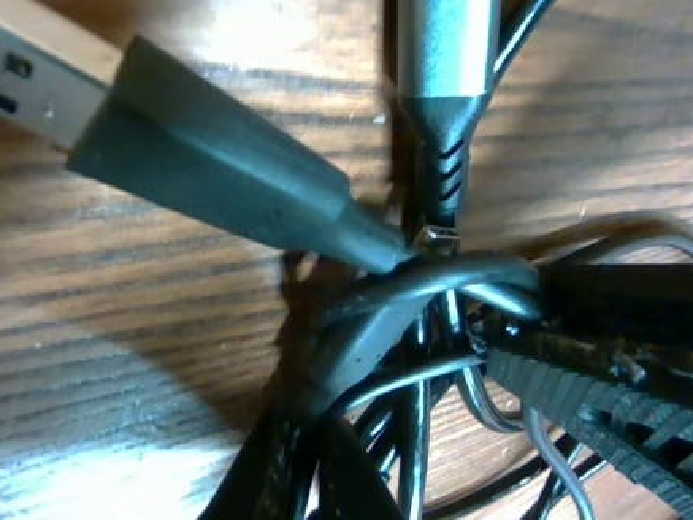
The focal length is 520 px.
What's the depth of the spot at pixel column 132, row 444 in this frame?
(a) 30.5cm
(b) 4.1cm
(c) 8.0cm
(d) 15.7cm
c
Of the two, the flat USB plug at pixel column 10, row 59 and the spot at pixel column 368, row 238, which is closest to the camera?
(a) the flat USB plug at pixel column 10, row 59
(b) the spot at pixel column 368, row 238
a
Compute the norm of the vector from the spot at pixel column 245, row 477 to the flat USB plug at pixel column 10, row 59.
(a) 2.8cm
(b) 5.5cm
b
